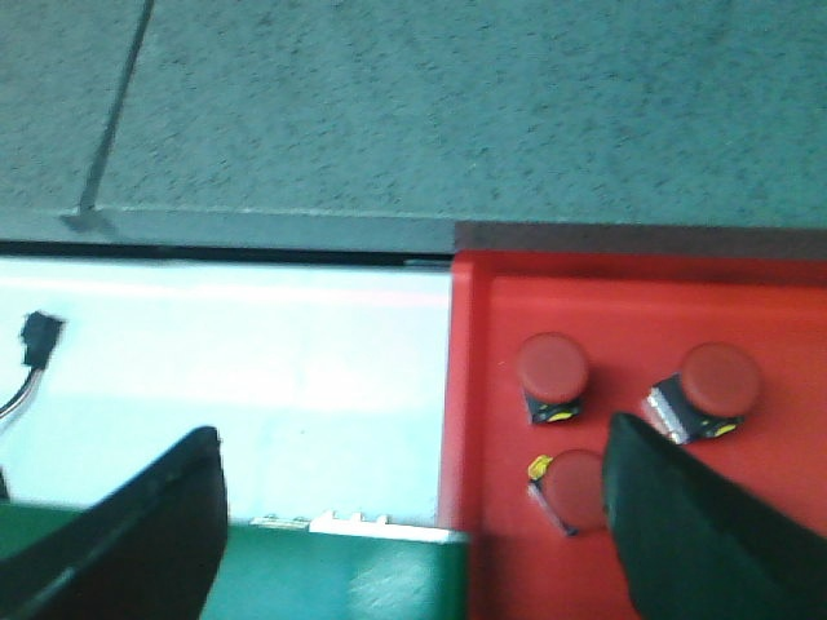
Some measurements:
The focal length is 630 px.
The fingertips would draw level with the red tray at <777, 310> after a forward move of 261 millimeters.
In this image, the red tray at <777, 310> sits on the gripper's right.
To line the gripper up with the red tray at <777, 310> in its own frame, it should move 223 millimeters right and 74 millimeters down.
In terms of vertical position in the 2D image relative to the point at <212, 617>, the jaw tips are further up.
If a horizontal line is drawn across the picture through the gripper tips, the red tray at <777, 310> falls above it.
